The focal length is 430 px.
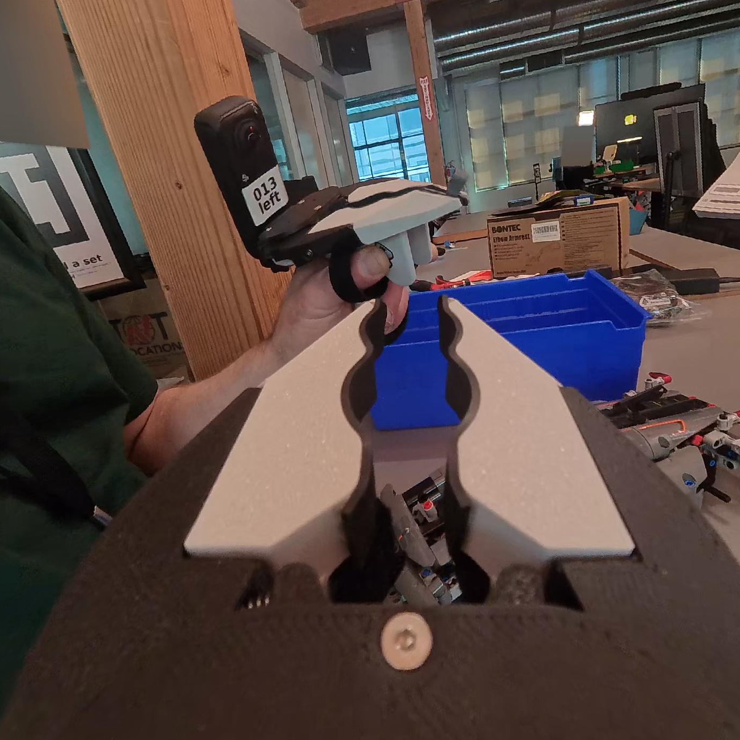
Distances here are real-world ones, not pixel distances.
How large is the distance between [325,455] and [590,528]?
4.5 cm

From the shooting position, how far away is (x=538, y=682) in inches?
1.84

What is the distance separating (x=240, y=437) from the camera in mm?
84

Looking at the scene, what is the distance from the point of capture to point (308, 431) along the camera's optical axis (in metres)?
0.084

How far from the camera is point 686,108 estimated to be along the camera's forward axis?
4.111 feet

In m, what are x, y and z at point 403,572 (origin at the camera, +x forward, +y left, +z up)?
(0.264, -0.022, -0.120)

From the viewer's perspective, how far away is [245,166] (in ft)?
0.968

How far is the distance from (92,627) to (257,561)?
0.020 m

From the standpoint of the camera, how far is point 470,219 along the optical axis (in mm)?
2300

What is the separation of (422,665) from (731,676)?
0.118 ft

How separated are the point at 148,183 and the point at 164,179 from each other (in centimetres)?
2.8

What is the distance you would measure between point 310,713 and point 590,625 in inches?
1.28

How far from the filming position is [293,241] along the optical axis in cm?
28.4

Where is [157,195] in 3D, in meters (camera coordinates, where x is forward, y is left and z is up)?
(0.676, 0.316, 0.268)

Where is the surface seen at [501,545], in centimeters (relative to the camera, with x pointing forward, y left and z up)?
(6.9, -2.1, -2.8)

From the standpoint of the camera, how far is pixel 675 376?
44.6cm

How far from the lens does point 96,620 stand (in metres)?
0.060
